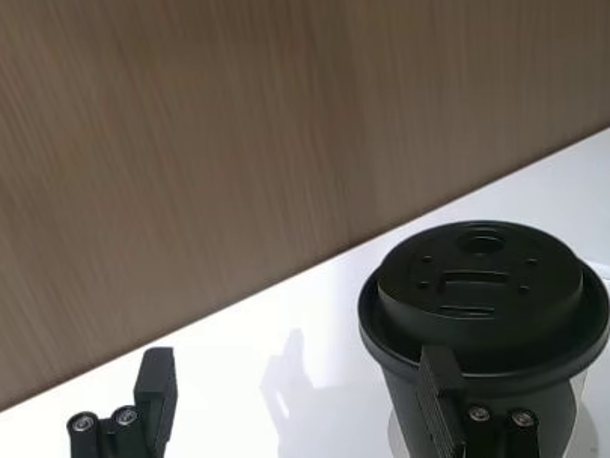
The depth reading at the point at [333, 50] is 39.0 centimetres.
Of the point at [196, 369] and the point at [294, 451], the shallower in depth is the point at [294, 451].
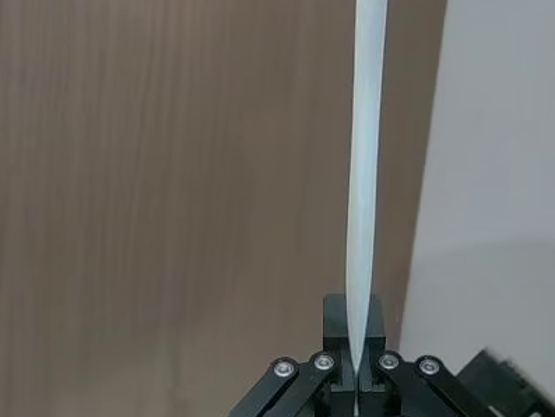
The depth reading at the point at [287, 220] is 54.5 centimetres.
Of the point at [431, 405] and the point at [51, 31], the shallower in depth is the point at [431, 405].
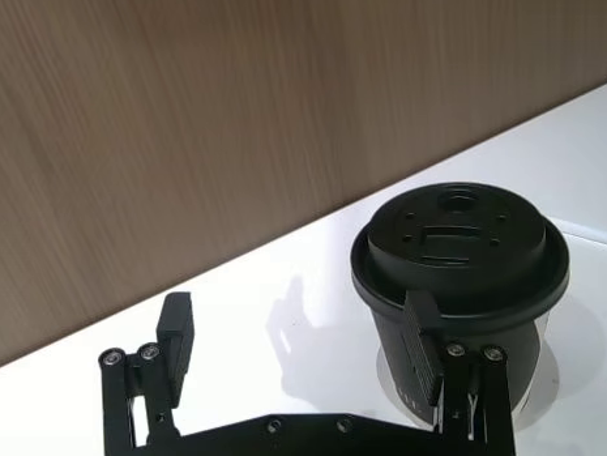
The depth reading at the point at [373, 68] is 41.2 centimetres.
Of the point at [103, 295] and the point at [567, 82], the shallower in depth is the point at [103, 295].
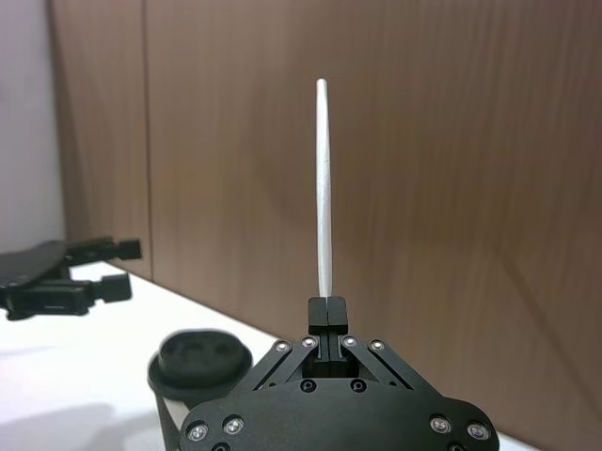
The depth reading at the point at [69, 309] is 25.4 centimetres.
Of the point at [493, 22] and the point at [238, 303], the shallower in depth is the point at [493, 22].
